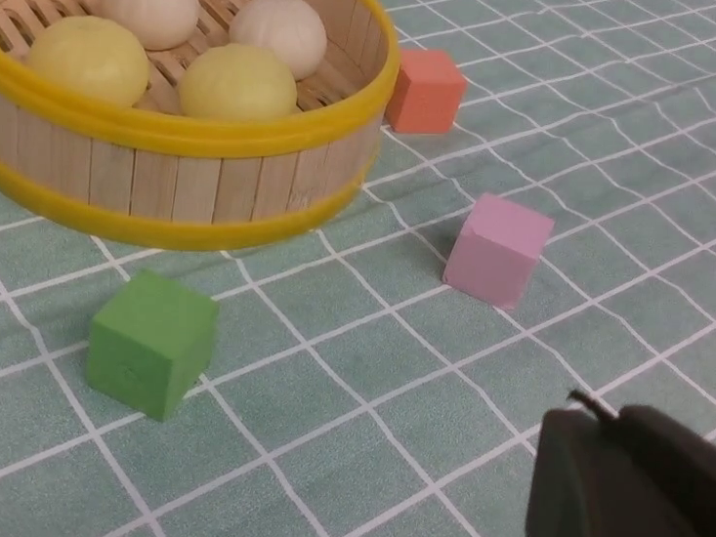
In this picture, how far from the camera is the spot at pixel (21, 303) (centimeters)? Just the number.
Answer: 33.9
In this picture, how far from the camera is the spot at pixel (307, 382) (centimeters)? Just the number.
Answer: 35.0
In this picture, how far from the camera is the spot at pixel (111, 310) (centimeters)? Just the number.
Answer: 30.4
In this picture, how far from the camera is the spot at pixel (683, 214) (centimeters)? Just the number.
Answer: 52.8
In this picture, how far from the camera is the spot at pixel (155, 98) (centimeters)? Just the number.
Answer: 43.1
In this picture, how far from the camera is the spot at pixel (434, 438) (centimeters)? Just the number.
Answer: 34.7
